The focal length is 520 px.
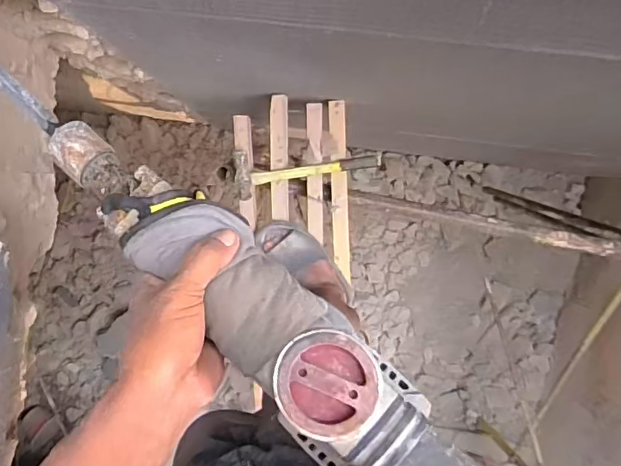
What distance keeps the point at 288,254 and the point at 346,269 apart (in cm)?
17.0

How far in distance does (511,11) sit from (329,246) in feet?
2.79

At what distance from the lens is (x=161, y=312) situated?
32.9 centimetres

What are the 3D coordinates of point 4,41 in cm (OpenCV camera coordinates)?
(-49.0, -30.7, 76.0)

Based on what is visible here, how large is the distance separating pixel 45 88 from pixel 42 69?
35 millimetres

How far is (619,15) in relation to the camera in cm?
55.2

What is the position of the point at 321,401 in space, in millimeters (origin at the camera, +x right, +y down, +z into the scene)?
(4, 113, 358)

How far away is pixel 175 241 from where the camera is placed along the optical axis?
365 mm

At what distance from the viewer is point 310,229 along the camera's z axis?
1.34 metres

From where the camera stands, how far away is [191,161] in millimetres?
2881

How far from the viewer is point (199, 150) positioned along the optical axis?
2837mm

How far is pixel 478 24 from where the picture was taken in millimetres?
603

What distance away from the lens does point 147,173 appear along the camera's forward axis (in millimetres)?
386

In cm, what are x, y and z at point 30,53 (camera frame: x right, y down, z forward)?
(-49.6, -31.7, 84.7)

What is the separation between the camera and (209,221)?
374 millimetres

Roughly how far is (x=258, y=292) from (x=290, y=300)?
22 mm

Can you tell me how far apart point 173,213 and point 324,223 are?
3.241ft

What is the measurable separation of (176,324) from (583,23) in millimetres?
512
